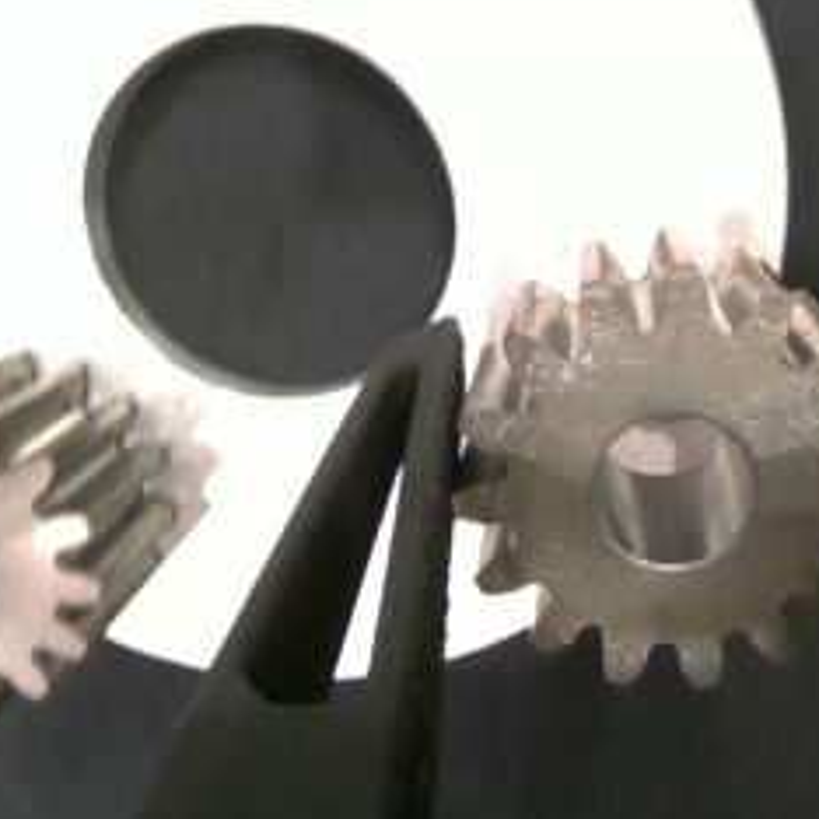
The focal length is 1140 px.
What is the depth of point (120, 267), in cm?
16.0
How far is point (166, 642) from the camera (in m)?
0.170
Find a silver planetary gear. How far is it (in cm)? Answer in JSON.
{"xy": [663, 544], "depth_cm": 11.3}
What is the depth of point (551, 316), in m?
0.111
